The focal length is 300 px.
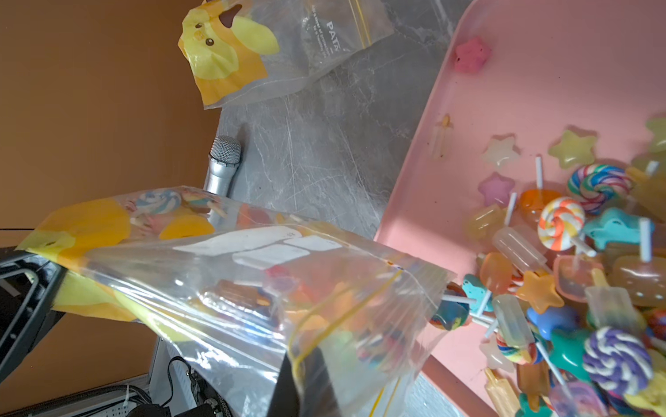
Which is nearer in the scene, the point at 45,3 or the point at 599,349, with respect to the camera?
the point at 599,349

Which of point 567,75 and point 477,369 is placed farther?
point 477,369

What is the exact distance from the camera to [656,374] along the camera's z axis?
0.143m

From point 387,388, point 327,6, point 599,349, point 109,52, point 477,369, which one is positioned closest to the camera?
point 387,388

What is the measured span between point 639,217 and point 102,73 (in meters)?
0.608

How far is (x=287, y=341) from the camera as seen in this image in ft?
0.334

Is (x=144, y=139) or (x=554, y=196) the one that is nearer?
(x=554, y=196)

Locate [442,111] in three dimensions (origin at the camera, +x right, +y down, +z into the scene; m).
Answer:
(0.087, -0.074, 0.247)

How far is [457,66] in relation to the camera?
232 millimetres

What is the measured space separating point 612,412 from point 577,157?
4.85 inches

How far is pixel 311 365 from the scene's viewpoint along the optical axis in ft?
0.277

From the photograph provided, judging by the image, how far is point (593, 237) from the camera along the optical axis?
0.550 ft

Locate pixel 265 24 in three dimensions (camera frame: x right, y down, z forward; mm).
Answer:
(-65, -163, 269)

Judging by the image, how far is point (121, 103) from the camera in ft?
1.493

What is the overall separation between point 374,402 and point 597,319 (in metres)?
0.128

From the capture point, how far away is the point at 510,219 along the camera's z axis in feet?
0.699

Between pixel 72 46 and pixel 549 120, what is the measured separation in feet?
1.890

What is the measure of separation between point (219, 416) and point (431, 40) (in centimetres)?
52.6

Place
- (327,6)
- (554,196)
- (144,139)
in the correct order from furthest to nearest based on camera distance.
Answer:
(144,139) > (327,6) > (554,196)

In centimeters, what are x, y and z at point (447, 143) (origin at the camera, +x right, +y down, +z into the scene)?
(8.8, -4.8, 24.3)

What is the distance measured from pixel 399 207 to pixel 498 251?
0.080m

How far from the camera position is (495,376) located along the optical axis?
0.712ft

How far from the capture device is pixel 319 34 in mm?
267
